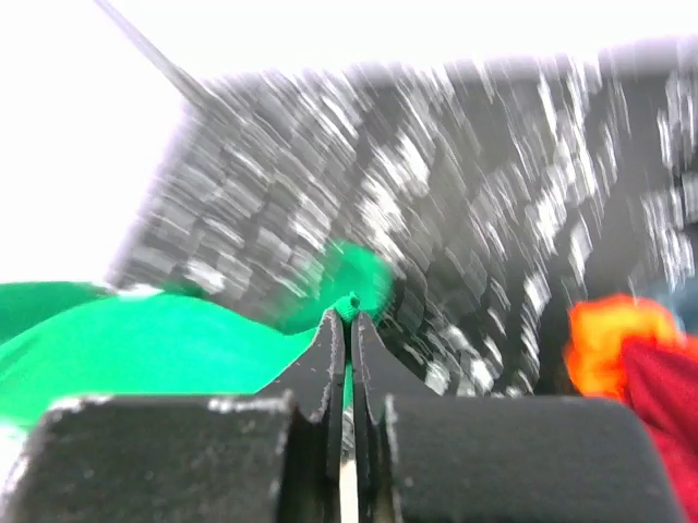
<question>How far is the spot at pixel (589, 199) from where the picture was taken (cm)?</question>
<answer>53.5 cm</answer>
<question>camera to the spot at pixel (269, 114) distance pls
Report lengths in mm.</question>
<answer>869 mm</answer>
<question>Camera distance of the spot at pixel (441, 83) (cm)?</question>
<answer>69.2 cm</answer>
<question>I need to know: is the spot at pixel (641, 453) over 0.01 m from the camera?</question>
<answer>yes</answer>
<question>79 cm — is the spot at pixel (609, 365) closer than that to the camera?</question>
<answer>yes</answer>
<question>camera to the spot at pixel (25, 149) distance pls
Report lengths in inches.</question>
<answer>26.8 in</answer>
